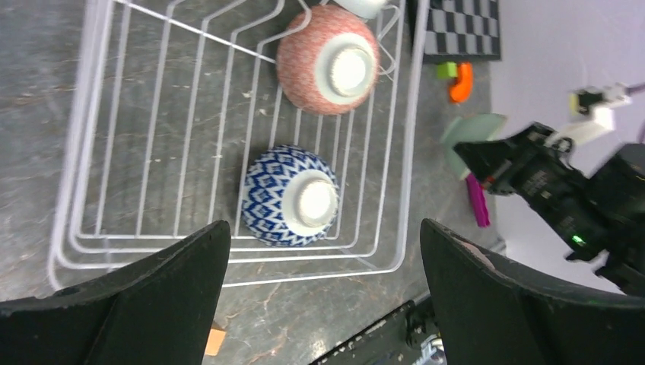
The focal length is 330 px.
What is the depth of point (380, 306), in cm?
52.1
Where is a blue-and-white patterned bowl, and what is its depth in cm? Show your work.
Location: (290, 201)
Edges: (289, 245), (292, 145)
Apparent span = sqrt((292 - 289)^2 + (245 - 145)^2) = 100 px
Real span: about 10.5 cm
Distance from the camera = focal length * real span / apparent span = 330 * 10.5 / 100 = 34.6 cm
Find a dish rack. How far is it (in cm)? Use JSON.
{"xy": [182, 109], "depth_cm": 31.9}
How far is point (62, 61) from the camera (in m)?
0.260
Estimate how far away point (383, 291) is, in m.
0.525
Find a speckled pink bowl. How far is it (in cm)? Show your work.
Location: (328, 55)
Edges: (293, 102), (364, 25)
Apparent span = sqrt((364 - 293)^2 + (102 - 25)^2) = 105 px
Real span: about 10.5 cm
Distance from the camera = focal length * real span / apparent span = 330 * 10.5 / 105 = 33.0 cm
